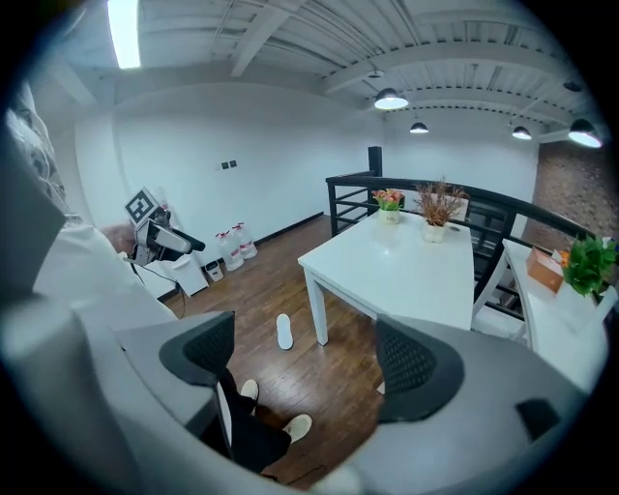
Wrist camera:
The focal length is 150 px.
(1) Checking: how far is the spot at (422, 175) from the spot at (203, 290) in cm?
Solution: 672 centimeters.
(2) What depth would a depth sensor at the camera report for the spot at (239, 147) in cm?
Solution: 186 centimeters.
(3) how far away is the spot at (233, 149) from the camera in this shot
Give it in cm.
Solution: 181 centimeters.
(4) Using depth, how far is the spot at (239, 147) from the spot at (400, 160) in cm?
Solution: 540 centimeters.
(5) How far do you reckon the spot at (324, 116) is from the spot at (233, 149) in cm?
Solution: 224 centimeters.
